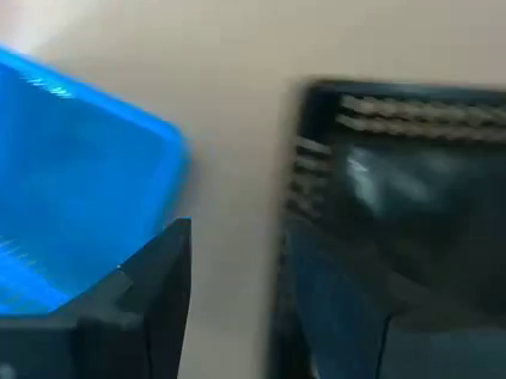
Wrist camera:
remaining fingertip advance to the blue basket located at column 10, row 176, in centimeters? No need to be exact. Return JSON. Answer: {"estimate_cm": 13}
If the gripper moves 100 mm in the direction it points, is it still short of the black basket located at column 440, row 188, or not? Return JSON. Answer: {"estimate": false}
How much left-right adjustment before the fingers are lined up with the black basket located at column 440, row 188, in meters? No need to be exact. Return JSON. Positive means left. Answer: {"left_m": -0.10}
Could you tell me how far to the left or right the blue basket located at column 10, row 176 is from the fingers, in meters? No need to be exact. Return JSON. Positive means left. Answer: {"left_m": 0.13}
